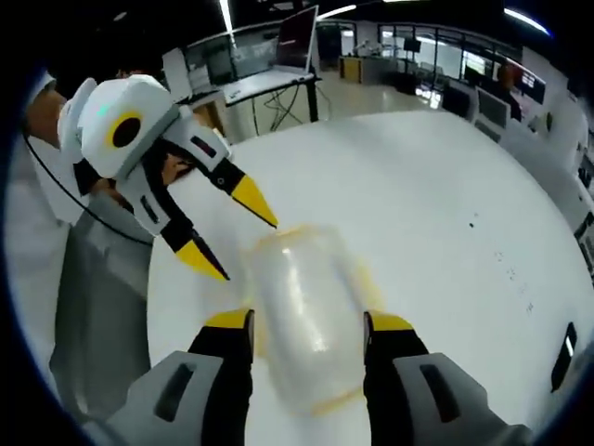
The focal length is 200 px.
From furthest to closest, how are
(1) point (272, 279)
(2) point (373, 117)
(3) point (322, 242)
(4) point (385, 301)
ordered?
(2) point (373, 117)
(3) point (322, 242)
(1) point (272, 279)
(4) point (385, 301)

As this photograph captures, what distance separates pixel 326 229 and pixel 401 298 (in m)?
0.15

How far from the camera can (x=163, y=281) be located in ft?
0.86

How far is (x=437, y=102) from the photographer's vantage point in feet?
9.36

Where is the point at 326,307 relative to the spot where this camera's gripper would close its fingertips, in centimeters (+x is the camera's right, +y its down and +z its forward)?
(1.4, 4.3, 9.5)

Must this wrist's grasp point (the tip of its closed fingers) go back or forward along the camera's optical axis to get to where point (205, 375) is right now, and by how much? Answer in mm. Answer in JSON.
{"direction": "back", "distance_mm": 82}

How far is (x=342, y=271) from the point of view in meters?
0.25

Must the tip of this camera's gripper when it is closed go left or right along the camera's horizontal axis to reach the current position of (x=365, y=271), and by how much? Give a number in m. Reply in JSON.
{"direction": "right", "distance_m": 0.068}

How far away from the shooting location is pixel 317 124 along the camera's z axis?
0.55 m

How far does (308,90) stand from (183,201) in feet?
2.04

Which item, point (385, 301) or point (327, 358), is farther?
point (385, 301)

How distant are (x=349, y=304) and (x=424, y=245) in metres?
0.14

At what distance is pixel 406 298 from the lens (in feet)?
0.70

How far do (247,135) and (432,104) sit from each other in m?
3.69

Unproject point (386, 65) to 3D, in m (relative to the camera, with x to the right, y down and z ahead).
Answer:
(1.852, -3.647, 3.071)

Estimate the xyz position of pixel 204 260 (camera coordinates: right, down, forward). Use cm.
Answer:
(-8.0, 2.8, 14.0)

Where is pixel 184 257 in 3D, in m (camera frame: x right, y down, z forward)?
(-0.096, 0.026, 0.134)

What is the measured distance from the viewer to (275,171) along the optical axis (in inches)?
15.84

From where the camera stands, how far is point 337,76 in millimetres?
4065

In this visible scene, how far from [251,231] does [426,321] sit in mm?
285

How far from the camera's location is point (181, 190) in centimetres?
41.6

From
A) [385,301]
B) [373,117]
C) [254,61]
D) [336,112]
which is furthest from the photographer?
[254,61]

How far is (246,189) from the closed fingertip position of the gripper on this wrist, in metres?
0.10

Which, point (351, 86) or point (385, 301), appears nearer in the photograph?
point (385, 301)

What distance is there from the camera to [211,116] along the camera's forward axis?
4.907 ft

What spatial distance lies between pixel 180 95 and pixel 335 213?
5576 millimetres

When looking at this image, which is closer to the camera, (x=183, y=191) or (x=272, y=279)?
(x=272, y=279)
